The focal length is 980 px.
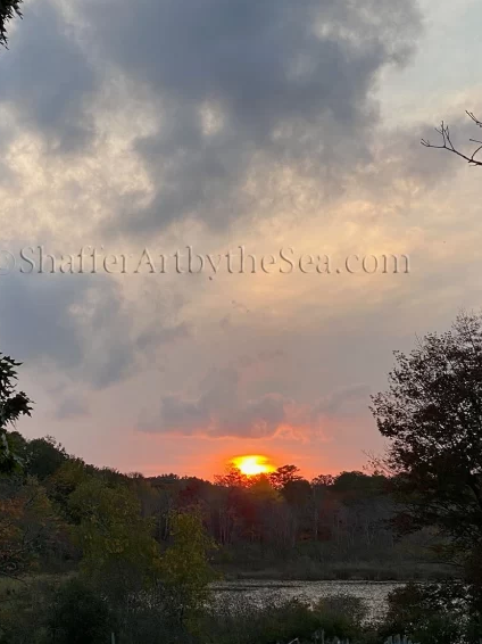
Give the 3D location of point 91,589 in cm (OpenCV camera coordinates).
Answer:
(-596, 1062, 3951)

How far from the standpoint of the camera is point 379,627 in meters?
37.5

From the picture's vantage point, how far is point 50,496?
7497 centimetres

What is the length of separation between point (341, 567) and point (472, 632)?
4071 cm

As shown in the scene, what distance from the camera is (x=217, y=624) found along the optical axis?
1562 inches

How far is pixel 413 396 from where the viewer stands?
123 ft

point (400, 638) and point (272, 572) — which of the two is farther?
point (272, 572)

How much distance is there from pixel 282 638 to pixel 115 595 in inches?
278

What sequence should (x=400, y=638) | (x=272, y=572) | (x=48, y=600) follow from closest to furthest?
(x=400, y=638) → (x=48, y=600) → (x=272, y=572)

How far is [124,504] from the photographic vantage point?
45.8 meters

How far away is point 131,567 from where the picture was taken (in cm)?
4217

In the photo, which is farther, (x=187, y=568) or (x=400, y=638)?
(x=187, y=568)

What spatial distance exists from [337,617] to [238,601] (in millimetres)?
5065

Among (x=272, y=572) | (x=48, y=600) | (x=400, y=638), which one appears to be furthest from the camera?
(x=272, y=572)

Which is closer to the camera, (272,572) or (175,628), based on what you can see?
(175,628)

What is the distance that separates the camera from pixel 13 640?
130 ft

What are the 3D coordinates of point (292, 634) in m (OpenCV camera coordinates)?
(1.93, 11.73, 37.86)

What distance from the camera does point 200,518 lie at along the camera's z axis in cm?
4717

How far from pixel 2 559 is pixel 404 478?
17685 millimetres

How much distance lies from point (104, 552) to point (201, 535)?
4.43m

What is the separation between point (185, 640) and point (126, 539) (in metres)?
6.76

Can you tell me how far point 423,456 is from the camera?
3648 cm

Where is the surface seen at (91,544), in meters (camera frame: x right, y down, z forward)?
(-6.80, 10.05, 44.92)
